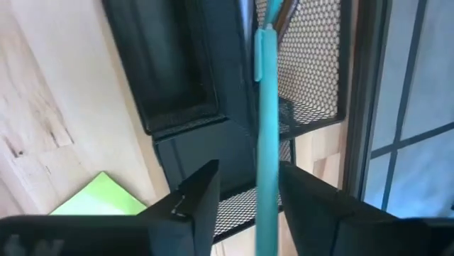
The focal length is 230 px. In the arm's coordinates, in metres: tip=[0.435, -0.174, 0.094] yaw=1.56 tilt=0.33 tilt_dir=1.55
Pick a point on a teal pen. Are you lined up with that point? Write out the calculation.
Teal pen: pixel (267, 127)
Where the gripper would land: (250, 168)
Gap right in the image ≈ 0.006 m
Gap up in the image ≈ 0.021 m
Image right, in the arm's axes = (cos(yaw), sin(yaw)) = (cos(1.56), sin(1.56)) = (0.011, 1.000)
Image up, in the arm's axes = (-sin(yaw), cos(yaw)) = (-1.000, 0.011)
Move = gap right × image right + gap up × image up = 0.006 × (0.011, 1.000) + 0.021 × (-1.000, 0.011) = (-0.021, 0.006) m
Target = tip + move = (0.435, -0.174) + (-0.021, 0.006) = (0.414, -0.168) m
Distance to move = √((-0.021)² + 0.006²) = 0.022 m
Lined up (within 0.02 m)? 0.022 ≥ 0.02, so no
